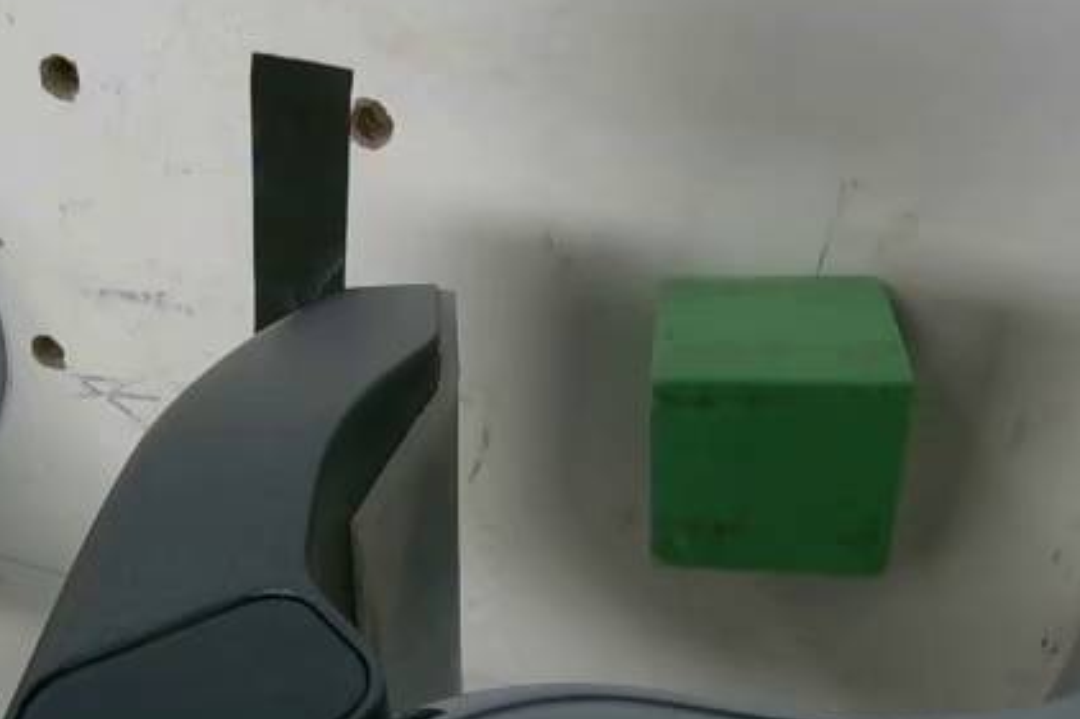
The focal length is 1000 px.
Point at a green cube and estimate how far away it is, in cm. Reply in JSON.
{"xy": [781, 372], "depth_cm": 15.3}
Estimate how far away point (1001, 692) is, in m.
0.227
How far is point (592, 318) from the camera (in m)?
0.199
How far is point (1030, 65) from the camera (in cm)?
15.8
